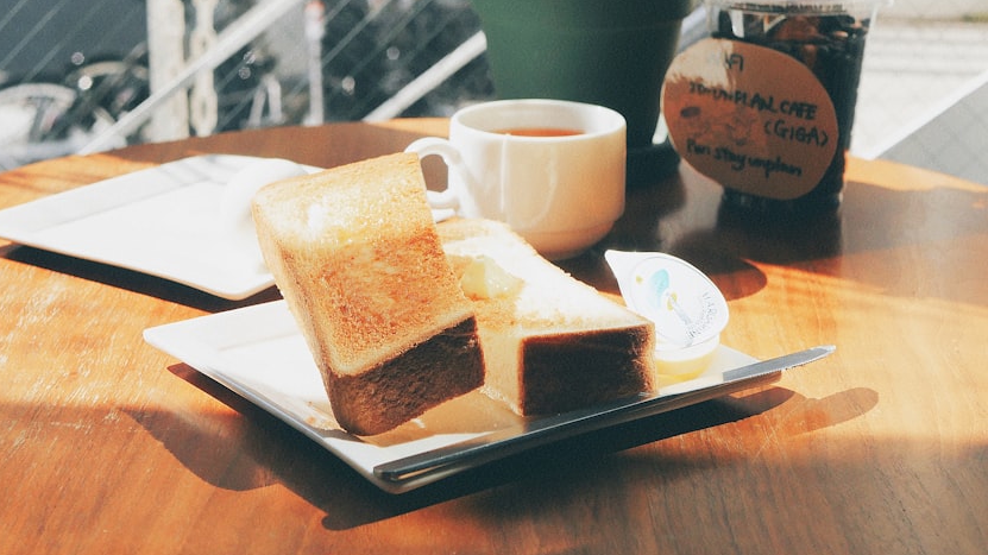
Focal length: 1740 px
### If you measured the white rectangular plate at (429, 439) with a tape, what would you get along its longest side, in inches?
9.7 in.

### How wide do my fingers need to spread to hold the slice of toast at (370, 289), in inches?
2.3 in.

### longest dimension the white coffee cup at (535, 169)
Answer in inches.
3.8 in.

